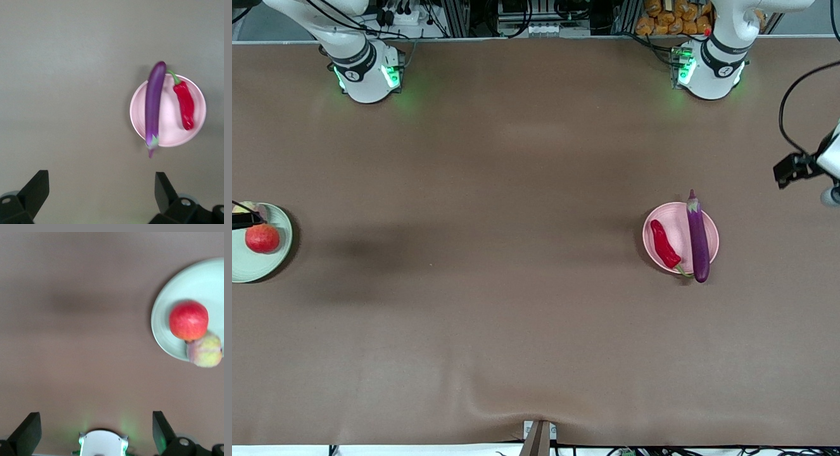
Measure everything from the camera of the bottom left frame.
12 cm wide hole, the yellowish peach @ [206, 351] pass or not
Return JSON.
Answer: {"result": true}
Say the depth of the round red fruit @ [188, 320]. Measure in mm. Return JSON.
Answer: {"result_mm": 357}
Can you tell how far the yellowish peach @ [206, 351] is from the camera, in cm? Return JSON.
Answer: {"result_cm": 38.3}
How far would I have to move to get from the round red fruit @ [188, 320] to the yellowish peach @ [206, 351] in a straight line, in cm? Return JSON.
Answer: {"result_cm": 8.1}
